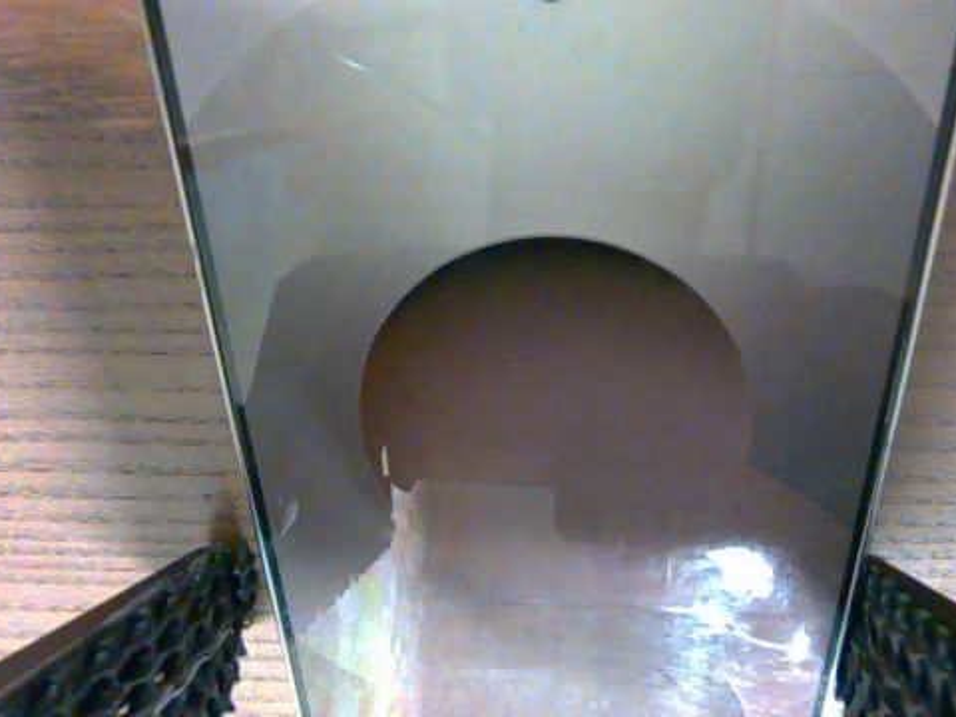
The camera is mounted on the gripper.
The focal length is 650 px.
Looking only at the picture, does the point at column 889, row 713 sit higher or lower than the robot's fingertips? Lower.
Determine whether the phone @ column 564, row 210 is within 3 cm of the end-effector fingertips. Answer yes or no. No.
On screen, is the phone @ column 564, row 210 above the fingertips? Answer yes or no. Yes.
